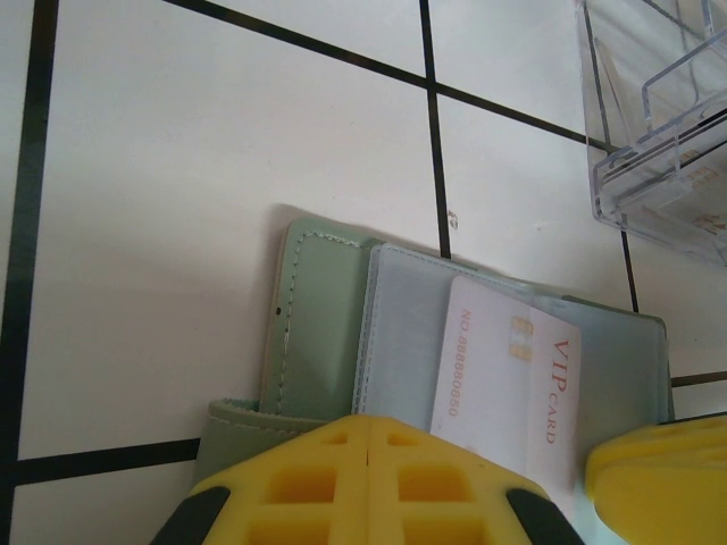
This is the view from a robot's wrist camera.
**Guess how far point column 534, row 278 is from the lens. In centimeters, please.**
15.0 cm, roughly.

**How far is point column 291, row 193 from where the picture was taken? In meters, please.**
Around 0.109 m.

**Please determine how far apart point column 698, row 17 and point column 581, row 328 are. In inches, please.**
I get 10.3 in.

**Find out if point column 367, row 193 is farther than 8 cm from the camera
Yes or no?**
Yes.

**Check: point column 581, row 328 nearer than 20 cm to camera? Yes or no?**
Yes.

